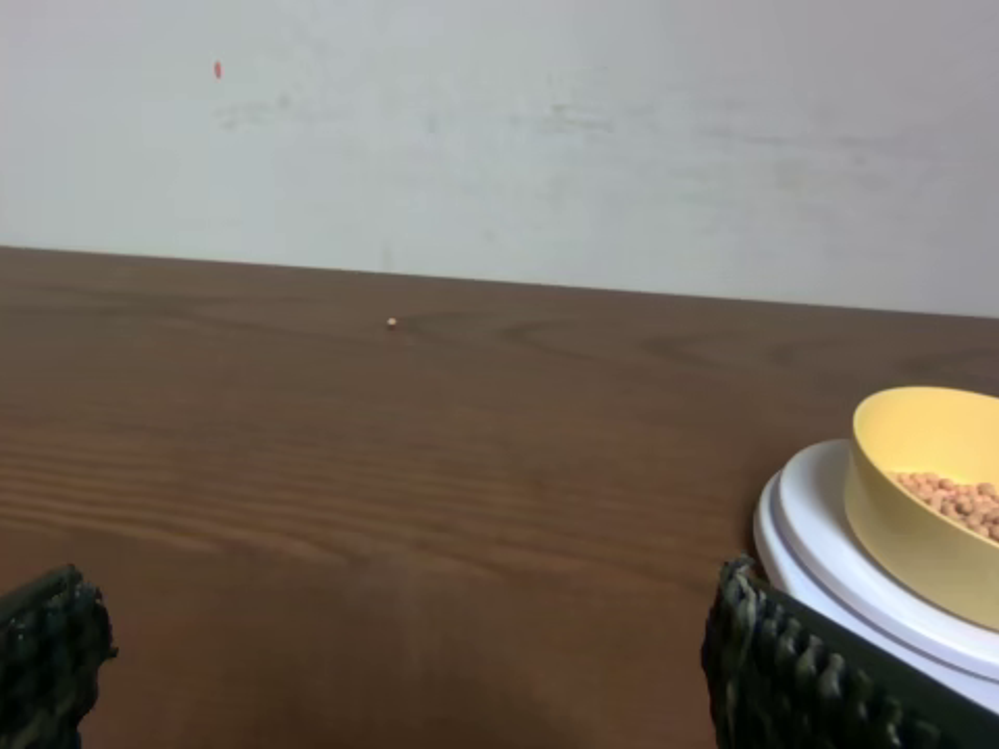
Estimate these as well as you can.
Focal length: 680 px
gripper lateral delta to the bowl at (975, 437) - Right by 26 cm
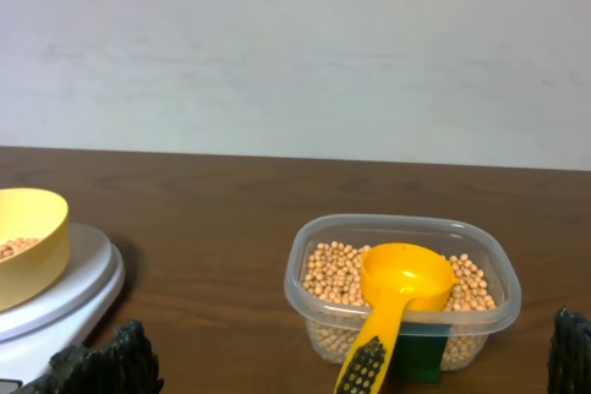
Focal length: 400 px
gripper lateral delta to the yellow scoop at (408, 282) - Right by 5 cm
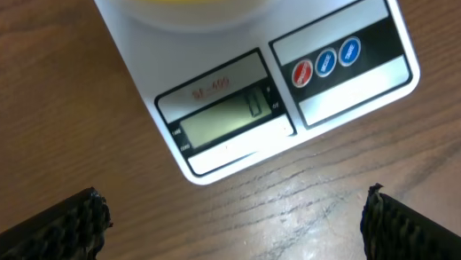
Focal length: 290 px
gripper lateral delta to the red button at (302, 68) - Right by 4 cm
